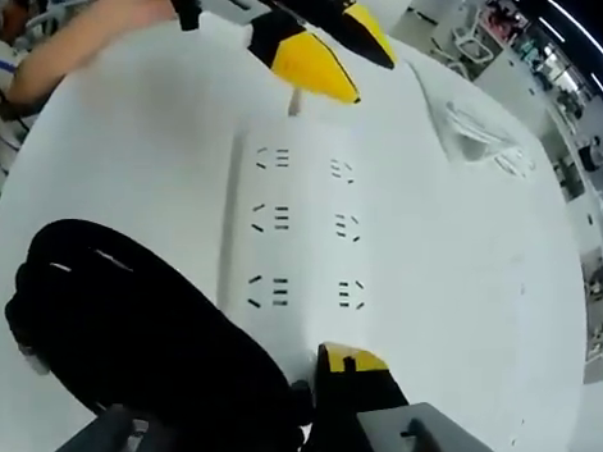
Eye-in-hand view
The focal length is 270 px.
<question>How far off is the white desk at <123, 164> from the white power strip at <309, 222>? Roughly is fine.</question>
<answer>15cm</answer>
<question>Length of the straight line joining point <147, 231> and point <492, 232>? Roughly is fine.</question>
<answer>37cm</answer>
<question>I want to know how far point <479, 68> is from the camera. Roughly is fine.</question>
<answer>205cm</answer>
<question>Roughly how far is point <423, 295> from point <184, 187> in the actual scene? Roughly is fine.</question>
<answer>21cm</answer>
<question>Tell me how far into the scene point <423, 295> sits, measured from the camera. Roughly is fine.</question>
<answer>22cm</answer>
